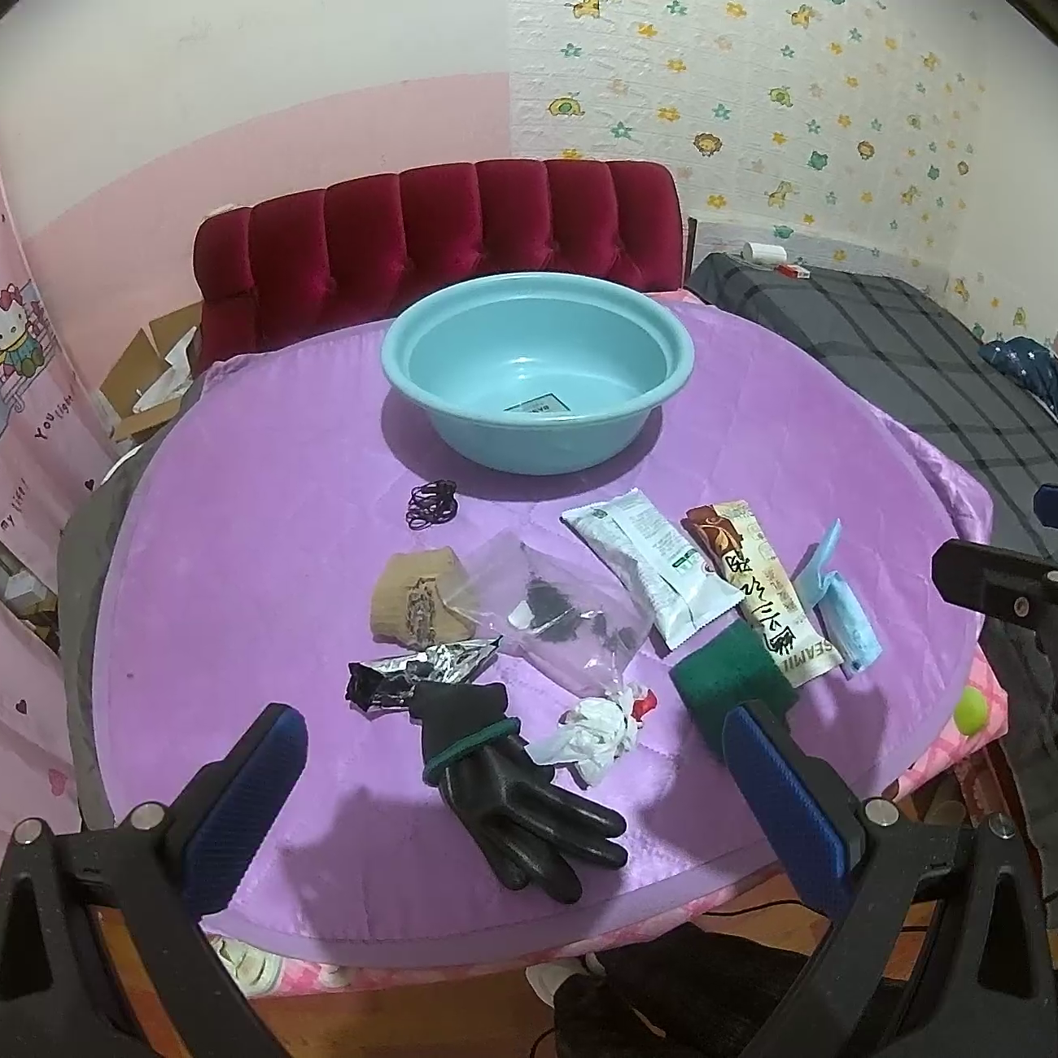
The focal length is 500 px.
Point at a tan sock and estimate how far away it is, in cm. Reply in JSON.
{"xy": [408, 611], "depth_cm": 31.2}
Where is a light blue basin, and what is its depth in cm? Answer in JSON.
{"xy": [535, 373], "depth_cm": 51.2}
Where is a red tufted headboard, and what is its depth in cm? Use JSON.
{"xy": [286, 269], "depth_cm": 94.5}
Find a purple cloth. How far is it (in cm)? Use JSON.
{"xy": [264, 519], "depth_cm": 40.2}
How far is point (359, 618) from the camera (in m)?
0.348
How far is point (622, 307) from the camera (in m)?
0.457
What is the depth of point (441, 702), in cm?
27.4
